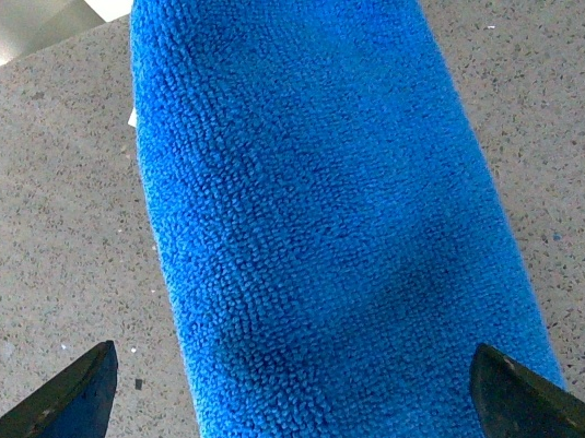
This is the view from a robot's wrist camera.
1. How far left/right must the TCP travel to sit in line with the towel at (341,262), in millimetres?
It comes to 16 mm right.
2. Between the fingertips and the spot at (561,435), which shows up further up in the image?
In the image, the fingertips appear further up.
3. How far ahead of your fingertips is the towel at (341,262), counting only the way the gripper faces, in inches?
Approx. 1.0 in.
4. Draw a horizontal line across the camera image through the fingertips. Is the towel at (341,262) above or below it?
In the camera image, the towel at (341,262) is above the fingertips.
